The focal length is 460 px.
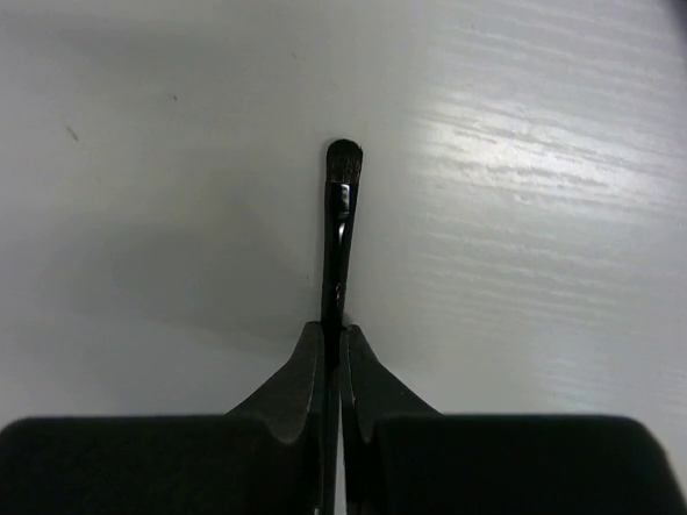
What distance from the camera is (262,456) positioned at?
1.37 inches

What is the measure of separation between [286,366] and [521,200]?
8.4 cm

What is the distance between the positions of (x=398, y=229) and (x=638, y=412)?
10.4 cm

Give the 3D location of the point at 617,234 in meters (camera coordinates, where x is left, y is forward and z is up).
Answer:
(-0.082, 0.136, 0.007)

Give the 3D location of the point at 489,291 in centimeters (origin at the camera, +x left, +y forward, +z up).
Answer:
(-4.6, 14.3, -1.1)

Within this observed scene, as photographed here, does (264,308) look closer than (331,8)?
No

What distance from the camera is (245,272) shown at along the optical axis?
146 millimetres

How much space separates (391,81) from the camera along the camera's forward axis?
0.419 feet

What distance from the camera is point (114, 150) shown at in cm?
13.8

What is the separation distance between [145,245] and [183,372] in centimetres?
4.6

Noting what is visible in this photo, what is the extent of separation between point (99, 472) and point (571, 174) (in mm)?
136

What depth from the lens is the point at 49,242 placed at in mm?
148

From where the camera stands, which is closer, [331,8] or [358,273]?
[331,8]

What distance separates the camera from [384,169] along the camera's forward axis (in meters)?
0.135

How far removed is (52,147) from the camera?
0.455ft

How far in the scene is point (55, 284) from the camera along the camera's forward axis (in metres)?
0.152

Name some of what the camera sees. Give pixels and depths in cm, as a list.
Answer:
- thin black brush (337,231): 13.7 cm

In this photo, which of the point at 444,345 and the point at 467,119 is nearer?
the point at 467,119
